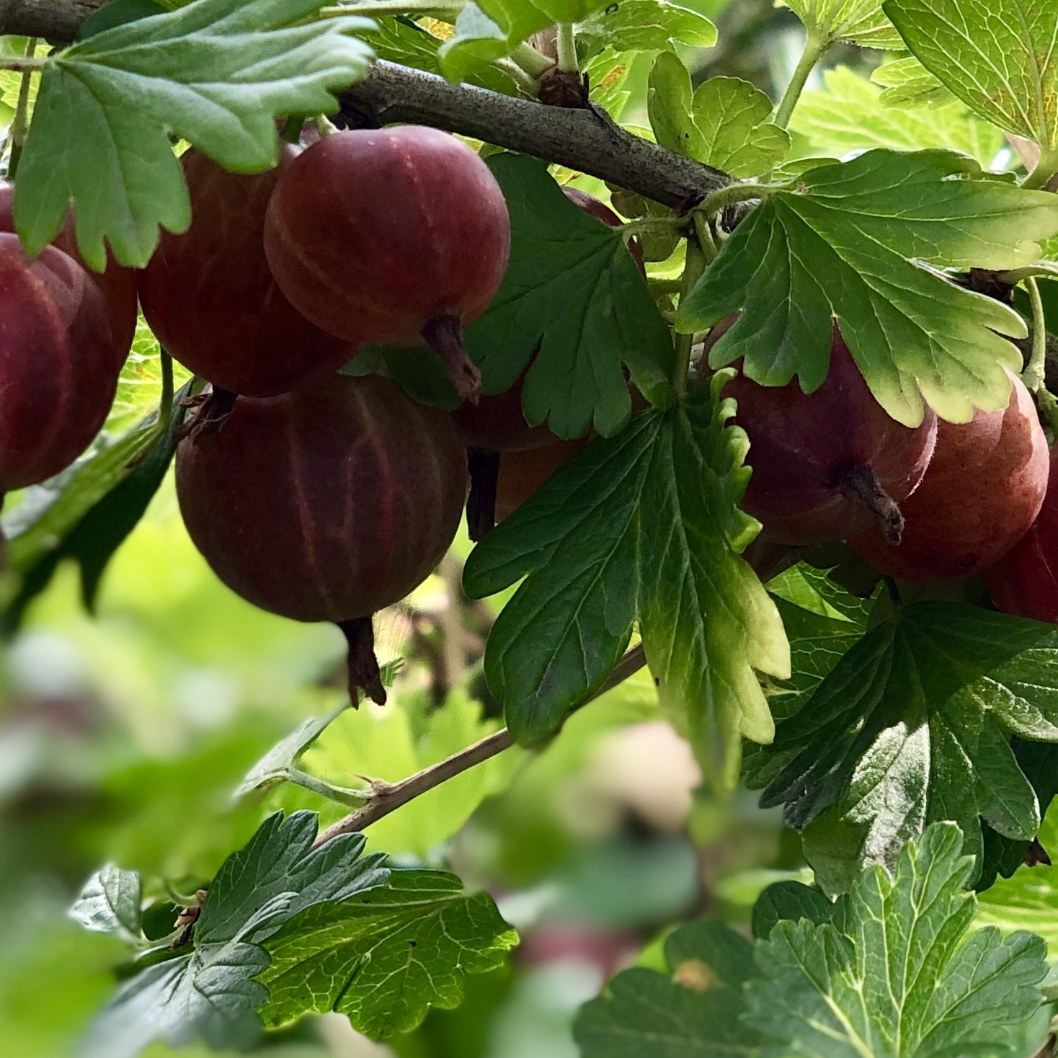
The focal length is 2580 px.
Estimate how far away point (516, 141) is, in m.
0.177
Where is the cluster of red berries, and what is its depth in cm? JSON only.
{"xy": [1036, 550], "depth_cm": 18.9}
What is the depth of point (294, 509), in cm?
17.5
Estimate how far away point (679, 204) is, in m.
0.179
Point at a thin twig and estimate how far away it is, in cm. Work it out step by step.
Position in the image: (458, 762)
Edges: (317, 842), (646, 656)
Size in the image = √((646 − 317)² + (842 − 656)²) = 378 px
Actual size ≈ 3.0 cm
Distance from the camera = focal length × actual size / size in the image = 2580 × 3.0 / 378 = 20.5 cm
